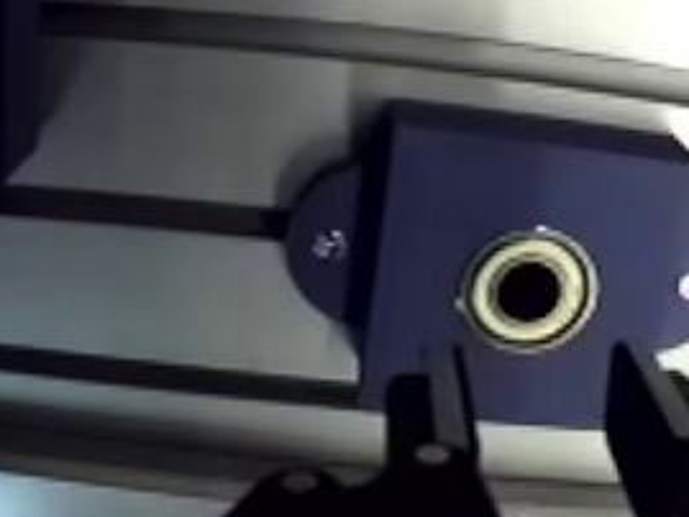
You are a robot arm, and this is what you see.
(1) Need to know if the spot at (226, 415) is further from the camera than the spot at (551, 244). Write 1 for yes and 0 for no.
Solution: 1
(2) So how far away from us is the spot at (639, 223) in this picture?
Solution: 22.6 cm
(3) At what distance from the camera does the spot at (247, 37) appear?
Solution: 24.0 cm
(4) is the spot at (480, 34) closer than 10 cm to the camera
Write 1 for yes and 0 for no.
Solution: 0
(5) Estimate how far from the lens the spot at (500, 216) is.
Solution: 22.6 cm
